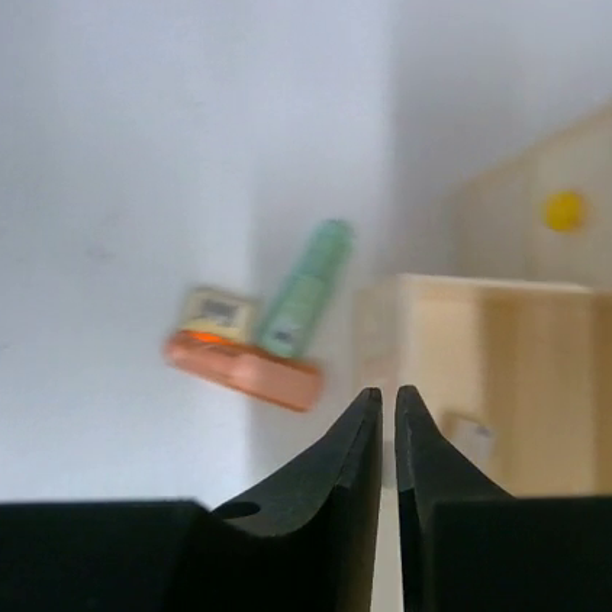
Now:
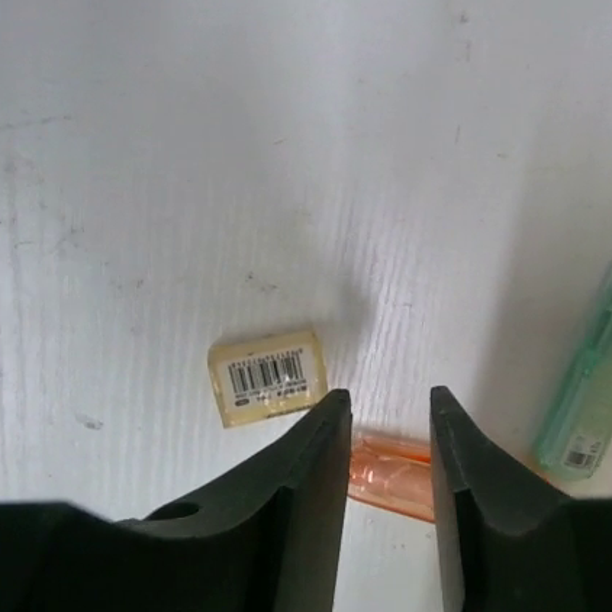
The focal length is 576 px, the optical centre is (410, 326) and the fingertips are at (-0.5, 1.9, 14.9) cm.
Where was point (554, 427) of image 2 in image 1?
[276, 314]
